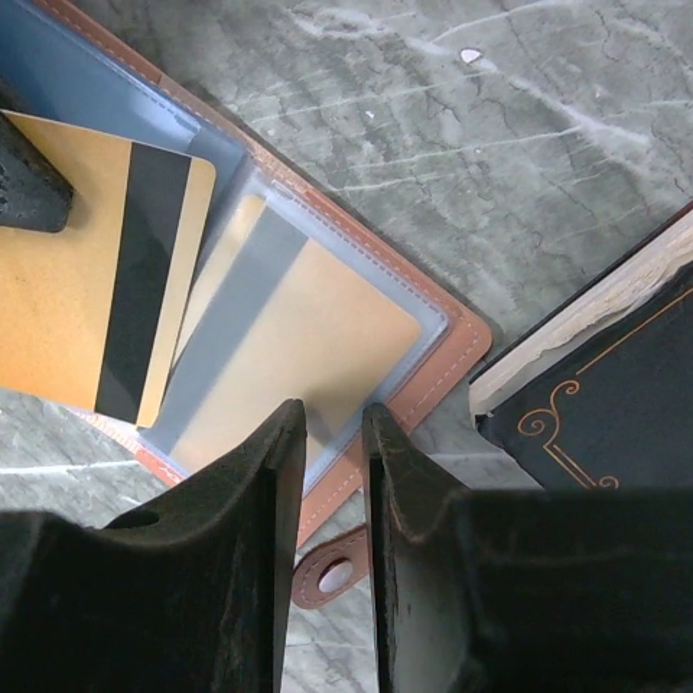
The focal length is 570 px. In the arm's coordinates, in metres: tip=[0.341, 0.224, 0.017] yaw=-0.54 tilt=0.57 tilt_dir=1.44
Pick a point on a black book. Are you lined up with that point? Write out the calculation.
Black book: at (663, 378)
Going straight down, the gripper lands at: (348, 397)
Error right in the image ≈ 0.072 m
Error up in the image ≈ 0.021 m
Image right, in the arm's axes = (cos(yaw), sin(yaw)) = (cos(-0.54), sin(-0.54)) = (0.858, -0.514)
Image up, in the arm's axes = (-sin(yaw), cos(yaw)) = (0.514, 0.858)
Move = error right · image right + error up · image up = 0.072 · (0.858, -0.514) + 0.021 · (0.514, 0.858) = (0.073, -0.019) m
New position = tip + move = (0.341, 0.224) + (0.073, -0.019) = (0.414, 0.205) m
Length of the move = √(0.073² + (-0.019)²) = 0.075 m
Lined up (within 0.02 m)? 0.075 ≥ 0.02, so no
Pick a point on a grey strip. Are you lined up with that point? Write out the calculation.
Grey strip: at (275, 244)
Going straight down, the gripper lands at: (348, 397)
Error right in the image ≈ -0.019 m
Error up in the image ≈ 0.041 m
Image right, in the arm's axes = (cos(yaw), sin(yaw)) = (cos(-0.54), sin(-0.54)) = (0.858, -0.514)
Image up, in the arm's axes = (-sin(yaw), cos(yaw)) = (0.514, 0.858)
Move = error right · image right + error up · image up = -0.019 · (0.858, -0.514) + 0.041 · (0.514, 0.858) = (0.005, 0.045) m
New position = tip + move = (0.341, 0.224) + (0.005, 0.045) = (0.346, 0.269) m
Length of the move = √(0.005² + 0.045²) = 0.045 m
Lined up (within 0.02 m)? 0.045 ≥ 0.02, so no
